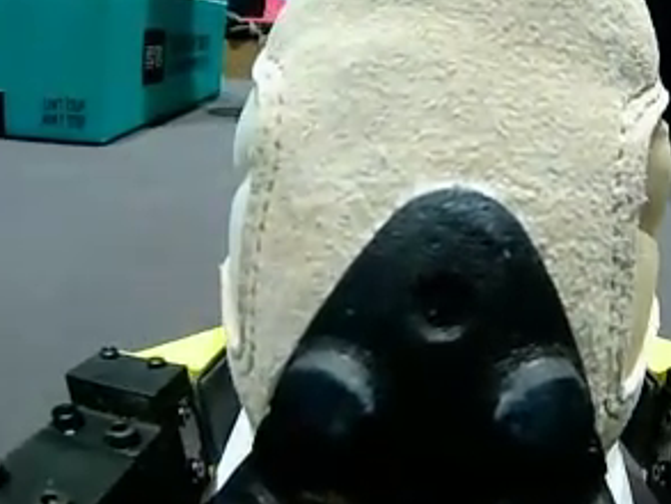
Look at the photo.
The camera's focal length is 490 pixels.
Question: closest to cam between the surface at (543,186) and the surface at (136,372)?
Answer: surface at (543,186)

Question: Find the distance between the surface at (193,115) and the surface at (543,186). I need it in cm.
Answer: 54.8

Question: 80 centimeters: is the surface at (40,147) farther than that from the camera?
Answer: No

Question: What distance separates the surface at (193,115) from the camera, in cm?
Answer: 53.8

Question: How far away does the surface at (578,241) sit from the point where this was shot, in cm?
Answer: 4.6

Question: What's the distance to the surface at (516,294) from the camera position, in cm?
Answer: 4.5

